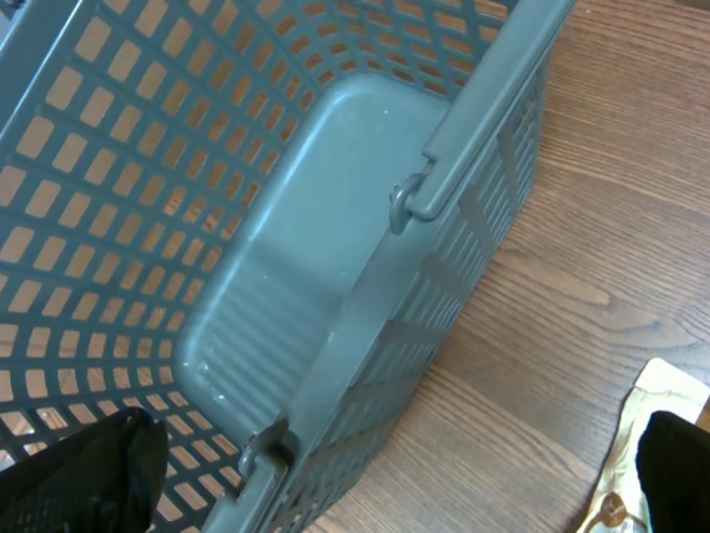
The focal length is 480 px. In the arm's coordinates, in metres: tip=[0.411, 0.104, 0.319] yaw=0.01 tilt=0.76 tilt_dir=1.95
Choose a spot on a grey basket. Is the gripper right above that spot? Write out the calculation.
Grey basket: pixel (357, 296)
Where the gripper would land: (510, 398)
Gap right in the image ~ -0.027 m
Gap up in the image ~ 0.038 m
Image right, in the arm's axes = (cos(yaw), sin(yaw)) = (cos(0.01), sin(0.01)) = (1.000, 0.010)
Image up, in the arm's axes = (-sin(yaw), cos(yaw)) = (-0.010, 1.000)
Move = gap right * image right + gap up * image up = -0.027 * (1.000, 0.010) + 0.038 * (-0.010, 1.000) = (-0.027, 0.038) m
Goal = tip + move = (0.411, 0.104) + (-0.027, 0.038) = (0.384, 0.142) m
Distance to move = sqrt((-0.027)**2 + 0.038**2) = 0.047 m
Lined up (within 0.02 m)? 0.047 >= 0.02, so no
